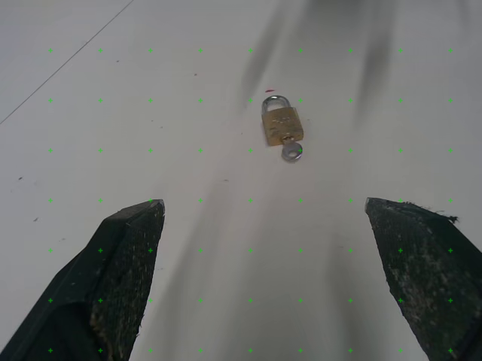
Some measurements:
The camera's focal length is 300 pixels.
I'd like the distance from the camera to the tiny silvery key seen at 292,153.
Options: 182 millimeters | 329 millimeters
182 millimeters

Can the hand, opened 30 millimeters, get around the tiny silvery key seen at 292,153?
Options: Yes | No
Yes

